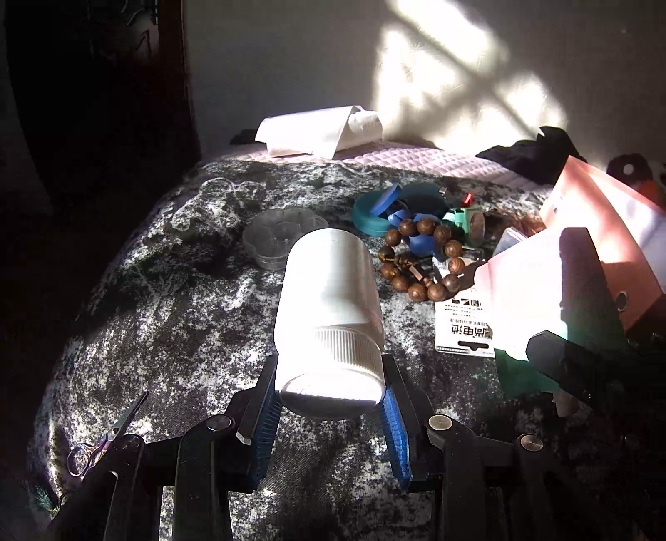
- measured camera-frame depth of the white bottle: 3.7 inches
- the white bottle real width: 1.4 inches
